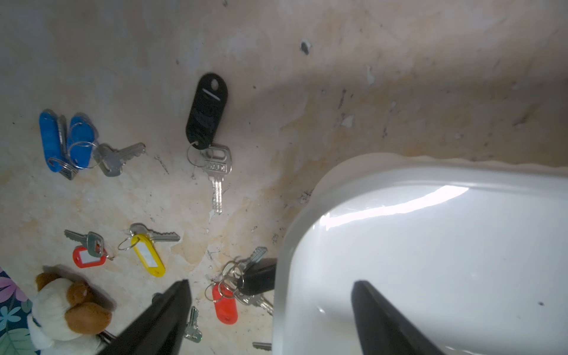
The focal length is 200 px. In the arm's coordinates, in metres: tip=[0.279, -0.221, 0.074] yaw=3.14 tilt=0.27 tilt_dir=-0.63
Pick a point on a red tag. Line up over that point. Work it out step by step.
Red tag: at (83, 260)
Where the gripper would land: (295, 224)
Offset right in the image ≈ -0.243 m
Offset up in the image ≈ -0.075 m
Image right, in the arm's axes = (cos(yaw), sin(yaw)) = (cos(3.14), sin(3.14)) = (-1.000, 0.002)
Image up, in the arm's axes = (-sin(yaw), cos(yaw)) = (-0.002, -1.000)
Move = offset right * image right + offset up * image up = -0.243 * (-1.000, 0.002) + (-0.075) * (-0.002, -1.000) = (0.243, 0.075) m
Target = tip + move = (0.279, -0.221) + (0.243, 0.075) = (0.522, -0.146) m
Distance to move = sqrt(0.243^2 + 0.075^2) = 0.254 m
Already lined up (within 0.02 m)? 0.254 >= 0.02, so no
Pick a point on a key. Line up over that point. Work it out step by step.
Key: at (111, 158)
Where the gripper would land: (295, 224)
Offset right in the image ≈ -0.159 m
Offset up in the image ≈ 0.041 m
Image right, in the arm's axes = (cos(yaw), sin(yaw)) = (cos(3.14), sin(3.14)) = (-1.000, 0.002)
Image up, in the arm's axes = (-sin(yaw), cos(yaw)) = (-0.002, -1.000)
Move = offset right * image right + offset up * image up = -0.159 * (-1.000, 0.002) + 0.041 * (-0.002, -1.000) = (0.159, -0.041) m
Target = tip + move = (0.279, -0.221) + (0.159, -0.041) = (0.438, -0.262) m
Distance to move = sqrt(0.159^2 + (-0.041)^2) = 0.164 m
Already lined up (within 0.02 m)? 0.164 >= 0.02, so no
